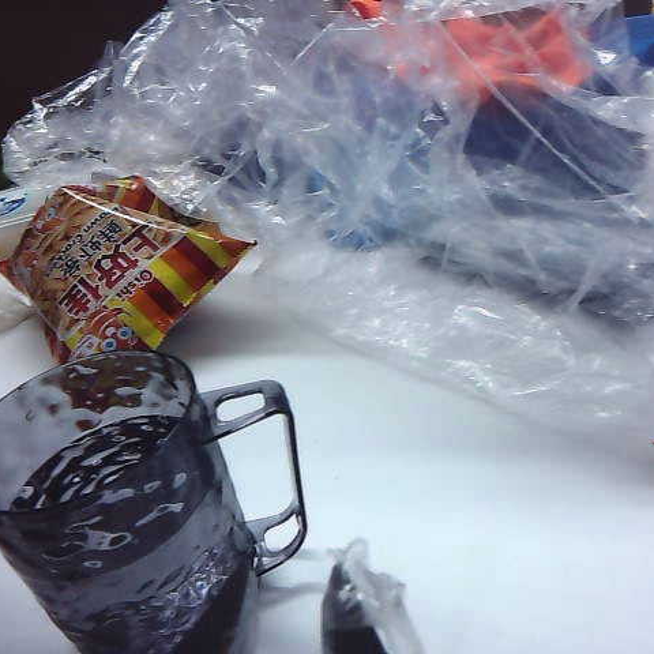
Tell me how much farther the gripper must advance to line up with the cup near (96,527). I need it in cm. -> about 5.6 centimetres
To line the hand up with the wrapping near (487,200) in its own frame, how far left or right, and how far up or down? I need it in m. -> right 0.082 metres, down 0.045 metres
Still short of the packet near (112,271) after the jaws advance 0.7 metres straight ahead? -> no
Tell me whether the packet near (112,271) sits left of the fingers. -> yes
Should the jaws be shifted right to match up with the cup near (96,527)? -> no
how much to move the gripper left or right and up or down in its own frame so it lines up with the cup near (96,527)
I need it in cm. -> left 6.4 centimetres, down 5.8 centimetres
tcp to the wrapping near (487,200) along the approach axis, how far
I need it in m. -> about 0.284 metres
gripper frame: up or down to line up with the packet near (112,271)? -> down
